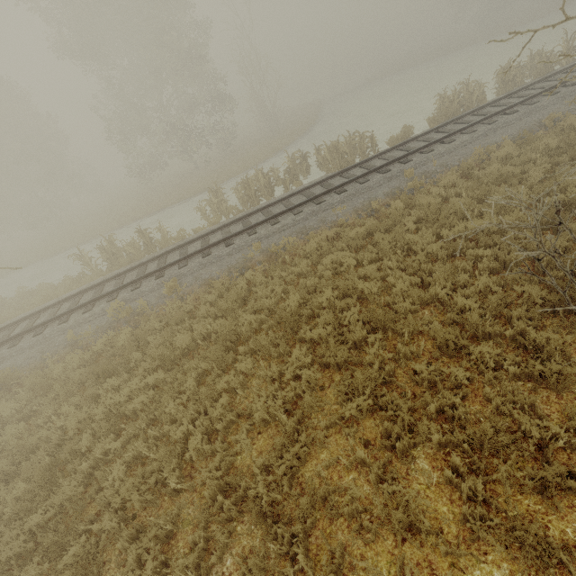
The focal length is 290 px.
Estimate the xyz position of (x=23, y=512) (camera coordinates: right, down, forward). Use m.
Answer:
(-4.84, 4.11, 5.28)

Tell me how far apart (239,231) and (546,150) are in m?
10.7

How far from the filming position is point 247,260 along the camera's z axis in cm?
1023

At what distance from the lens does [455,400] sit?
175 inches

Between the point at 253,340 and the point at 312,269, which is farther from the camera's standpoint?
the point at 312,269

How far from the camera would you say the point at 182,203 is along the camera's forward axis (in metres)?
23.7

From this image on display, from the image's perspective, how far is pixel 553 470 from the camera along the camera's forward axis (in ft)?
10.8

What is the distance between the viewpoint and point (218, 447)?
5.22 meters

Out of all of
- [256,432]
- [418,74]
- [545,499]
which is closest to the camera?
[545,499]

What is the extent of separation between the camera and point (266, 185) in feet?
53.5

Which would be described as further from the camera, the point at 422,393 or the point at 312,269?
the point at 312,269

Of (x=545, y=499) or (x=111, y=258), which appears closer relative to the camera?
(x=545, y=499)

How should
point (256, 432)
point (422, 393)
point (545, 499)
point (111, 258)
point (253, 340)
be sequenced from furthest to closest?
point (111, 258)
point (253, 340)
point (256, 432)
point (422, 393)
point (545, 499)

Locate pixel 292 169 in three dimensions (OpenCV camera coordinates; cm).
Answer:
(29, -690, 1678)

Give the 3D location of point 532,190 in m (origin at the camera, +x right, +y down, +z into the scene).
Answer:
(6.66, -2.66, 7.85)

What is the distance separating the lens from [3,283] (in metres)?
23.6

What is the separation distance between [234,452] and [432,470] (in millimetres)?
3248

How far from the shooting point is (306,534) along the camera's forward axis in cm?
398

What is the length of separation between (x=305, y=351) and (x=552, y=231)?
661 centimetres

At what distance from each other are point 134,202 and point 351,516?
32.6 metres

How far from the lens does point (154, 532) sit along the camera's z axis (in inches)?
167

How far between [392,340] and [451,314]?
1.25m
